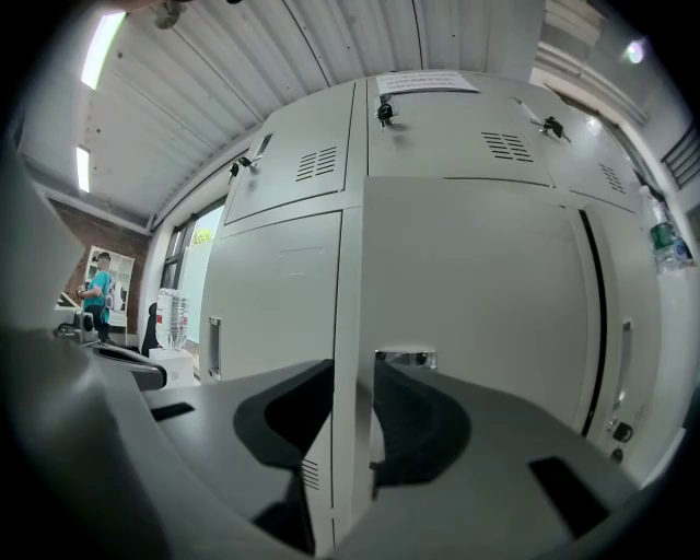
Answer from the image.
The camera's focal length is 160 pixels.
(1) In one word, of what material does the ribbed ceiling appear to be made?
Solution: Metal
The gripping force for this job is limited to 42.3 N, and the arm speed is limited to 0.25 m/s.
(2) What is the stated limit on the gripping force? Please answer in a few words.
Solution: 42.3 N
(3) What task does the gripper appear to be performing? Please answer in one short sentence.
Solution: The gripper appears to be opening or closing a locker door.
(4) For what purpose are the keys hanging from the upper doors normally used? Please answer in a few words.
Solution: Locking and unlocking the doors
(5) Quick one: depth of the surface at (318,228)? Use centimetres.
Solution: 19.8 centimetres
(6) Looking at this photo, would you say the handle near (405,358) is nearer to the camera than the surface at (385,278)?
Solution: yes
